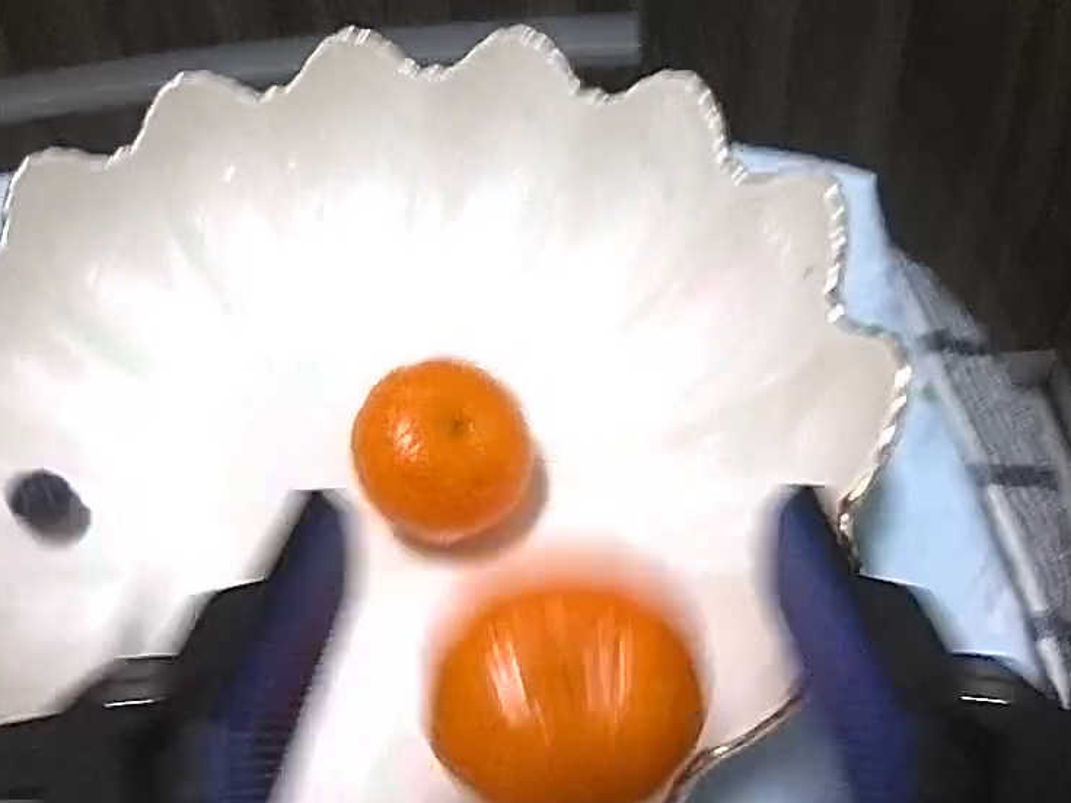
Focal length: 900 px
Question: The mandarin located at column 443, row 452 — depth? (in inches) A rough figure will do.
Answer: Looks like 8 in.

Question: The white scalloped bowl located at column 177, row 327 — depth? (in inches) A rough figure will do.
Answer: Looks like 12 in.

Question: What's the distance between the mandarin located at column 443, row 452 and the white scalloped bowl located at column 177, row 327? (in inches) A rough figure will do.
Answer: That's roughly 5 in.

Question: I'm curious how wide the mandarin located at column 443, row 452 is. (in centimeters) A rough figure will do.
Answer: Looks like 4 cm.

